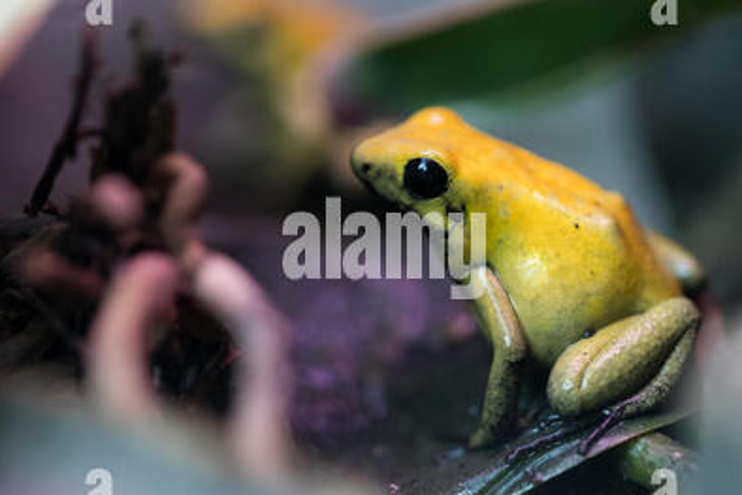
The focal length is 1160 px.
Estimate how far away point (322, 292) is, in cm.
13.5
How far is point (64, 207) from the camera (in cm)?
10.0
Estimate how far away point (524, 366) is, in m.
0.110
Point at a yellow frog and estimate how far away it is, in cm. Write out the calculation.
Pixel: (548, 270)
Edges: (405, 123), (665, 394)
Apparent span = √((665 - 405)² + (394 - 123)²) = 376 px
True span ≈ 3.6 cm
Depth = focal length × true span / apparent span = 1160 × 3.6 / 376 = 11.1 cm
